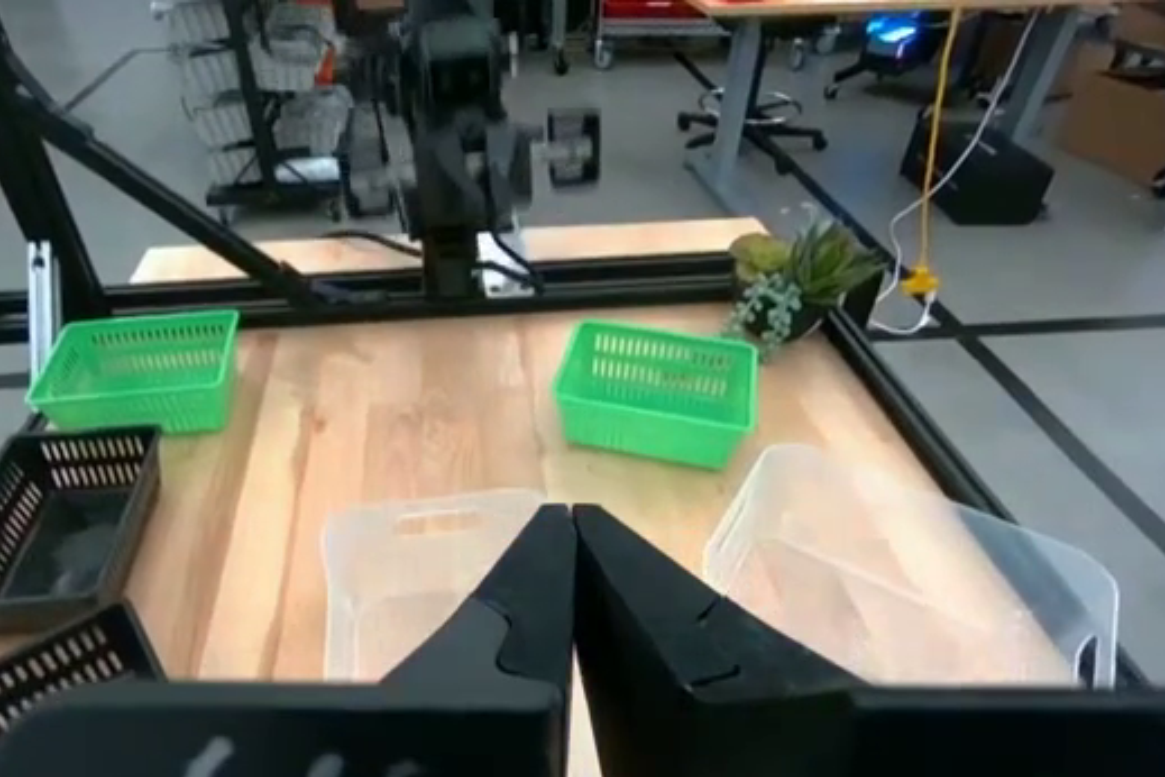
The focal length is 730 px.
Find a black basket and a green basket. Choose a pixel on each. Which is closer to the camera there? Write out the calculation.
Black basket: pixel (32, 562), depth: about 49.5 cm
Green basket: pixel (656, 389), depth: about 62.5 cm
Compare the depths: 49.5 < 62.5
Closer to the camera: black basket
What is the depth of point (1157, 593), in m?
1.388
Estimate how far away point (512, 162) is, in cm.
43.6
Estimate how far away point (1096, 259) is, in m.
2.317
